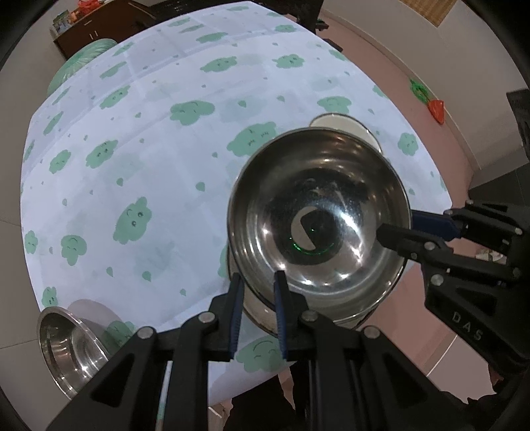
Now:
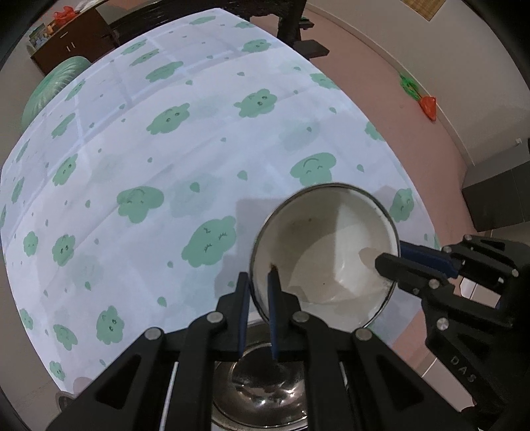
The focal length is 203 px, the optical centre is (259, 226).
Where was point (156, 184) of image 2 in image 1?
[209, 100]
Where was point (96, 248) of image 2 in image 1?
[140, 145]
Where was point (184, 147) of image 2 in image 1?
[233, 80]
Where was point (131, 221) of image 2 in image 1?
[182, 124]
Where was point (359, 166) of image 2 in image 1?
[370, 110]
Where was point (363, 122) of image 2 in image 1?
[371, 84]
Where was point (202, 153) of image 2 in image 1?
[248, 84]
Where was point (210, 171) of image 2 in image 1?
[255, 95]
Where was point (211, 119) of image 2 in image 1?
[254, 67]
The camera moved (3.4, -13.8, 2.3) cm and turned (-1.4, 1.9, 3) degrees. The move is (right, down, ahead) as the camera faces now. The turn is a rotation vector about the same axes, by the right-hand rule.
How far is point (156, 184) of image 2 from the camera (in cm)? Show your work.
In image 1: (209, 100)
Lens distortion: too large to triangulate
Estimated depth ~ 22.4 cm
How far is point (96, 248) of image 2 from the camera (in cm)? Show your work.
In image 1: (140, 145)
Lens distortion: too large to triangulate
Estimated depth ~ 20.3 cm
